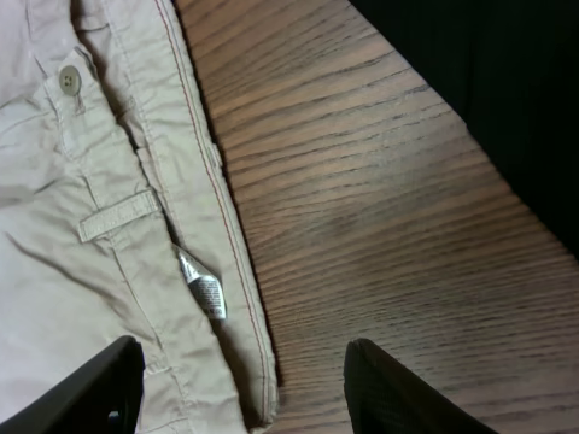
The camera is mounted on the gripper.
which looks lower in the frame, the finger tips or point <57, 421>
point <57, 421>

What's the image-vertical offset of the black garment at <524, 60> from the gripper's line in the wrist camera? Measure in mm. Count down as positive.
-64

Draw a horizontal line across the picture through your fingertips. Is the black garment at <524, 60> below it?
no

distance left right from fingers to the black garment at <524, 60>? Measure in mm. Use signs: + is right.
+103

